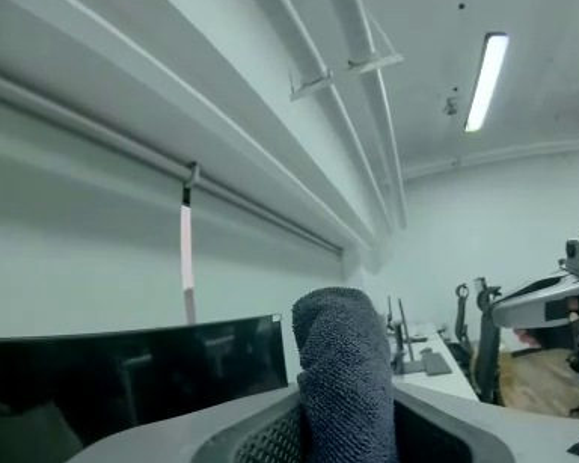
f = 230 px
[request] Judging from the image, how far is the spot at pixel (391,148) from the spot at pixel (195,335)? Give it in feet.
[reply] 4.5
[request] how far away is the spot at pixel (391,148) from the camera in this shot
Give it in feet.
[reply] 4.1
[request] what depth is the spot at pixel (246,243) at
Give it in feet.
[reply] 3.7
[request] Under 4ft from the camera, the spot at pixel (350,281)?
[reply] No.
[request] distance from camera to the spot at pixel (195,335)? Give it in feet.
[reply] 0.9
